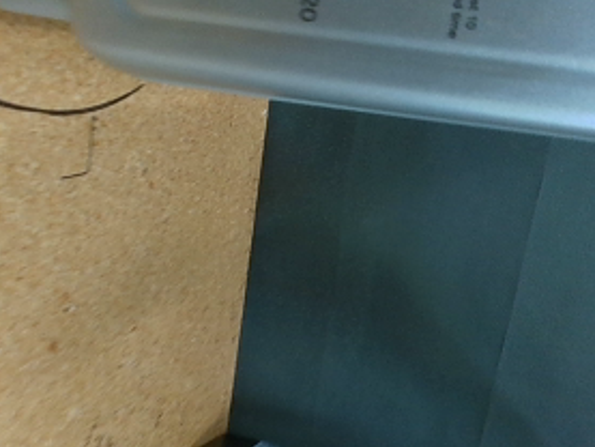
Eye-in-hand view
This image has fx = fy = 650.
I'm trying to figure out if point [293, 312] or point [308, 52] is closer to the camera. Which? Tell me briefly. Should be point [308, 52].
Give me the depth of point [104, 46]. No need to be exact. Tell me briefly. 0.12 meters, roughly.
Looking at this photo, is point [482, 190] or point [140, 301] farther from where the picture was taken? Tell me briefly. Point [482, 190] is the more distant one.
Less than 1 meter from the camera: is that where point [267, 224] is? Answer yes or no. Yes
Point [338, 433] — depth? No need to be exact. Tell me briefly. Roughly 0.52 meters from the viewpoint.
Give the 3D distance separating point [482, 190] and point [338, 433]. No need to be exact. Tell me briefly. It comes to 0.22 meters.
